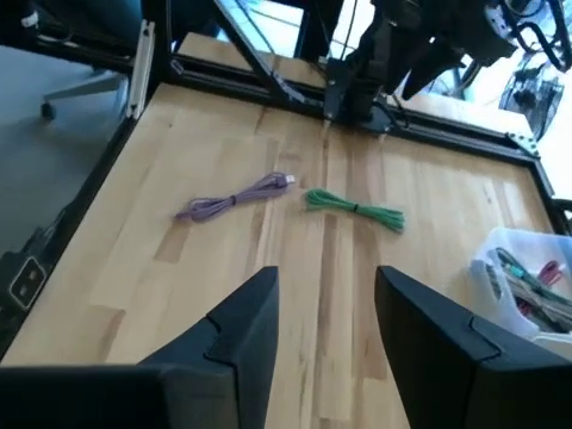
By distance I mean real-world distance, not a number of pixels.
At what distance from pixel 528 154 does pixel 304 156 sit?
460 millimetres

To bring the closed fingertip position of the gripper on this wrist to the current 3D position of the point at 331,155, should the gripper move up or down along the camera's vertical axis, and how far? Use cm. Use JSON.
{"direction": "up", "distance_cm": 12.0}

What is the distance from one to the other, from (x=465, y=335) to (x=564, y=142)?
3046 mm

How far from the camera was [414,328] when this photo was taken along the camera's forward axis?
0.078 meters

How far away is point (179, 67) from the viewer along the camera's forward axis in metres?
0.690

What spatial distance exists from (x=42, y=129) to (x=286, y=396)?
1.732 m

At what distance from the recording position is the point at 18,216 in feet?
4.601

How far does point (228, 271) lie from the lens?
1.611ft

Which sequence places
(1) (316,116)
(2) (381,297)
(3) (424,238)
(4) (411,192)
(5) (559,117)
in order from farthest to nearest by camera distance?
(5) (559,117), (1) (316,116), (4) (411,192), (3) (424,238), (2) (381,297)

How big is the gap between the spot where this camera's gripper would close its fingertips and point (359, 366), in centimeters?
38.0

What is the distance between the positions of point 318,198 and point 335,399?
280 millimetres

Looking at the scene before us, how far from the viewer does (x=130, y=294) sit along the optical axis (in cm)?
44.9

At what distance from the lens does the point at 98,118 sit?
177.1cm

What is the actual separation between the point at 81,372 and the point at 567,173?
9.230 feet

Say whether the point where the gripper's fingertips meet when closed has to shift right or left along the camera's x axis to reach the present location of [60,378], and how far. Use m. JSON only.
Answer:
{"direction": "left", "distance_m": 0.034}

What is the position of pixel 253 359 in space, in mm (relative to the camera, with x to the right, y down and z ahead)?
(-6, 27, 71)

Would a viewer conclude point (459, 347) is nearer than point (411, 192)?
Yes

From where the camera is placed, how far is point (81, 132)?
169.8 centimetres

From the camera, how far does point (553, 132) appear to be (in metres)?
2.515

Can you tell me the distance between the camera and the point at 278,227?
0.547m

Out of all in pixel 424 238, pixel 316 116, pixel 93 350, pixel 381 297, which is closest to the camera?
pixel 381 297

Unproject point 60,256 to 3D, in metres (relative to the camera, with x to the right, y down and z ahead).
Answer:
(-0.267, 0.050, 0.460)

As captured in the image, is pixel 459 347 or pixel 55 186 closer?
pixel 459 347

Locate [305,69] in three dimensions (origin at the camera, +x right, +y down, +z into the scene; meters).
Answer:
(0.042, -0.304, 0.807)

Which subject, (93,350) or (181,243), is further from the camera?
(181,243)

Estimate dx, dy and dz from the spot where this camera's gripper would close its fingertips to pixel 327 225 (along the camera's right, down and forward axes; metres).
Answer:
(0.048, -0.002, 0.457)

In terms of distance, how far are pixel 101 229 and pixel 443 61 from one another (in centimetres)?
46.9
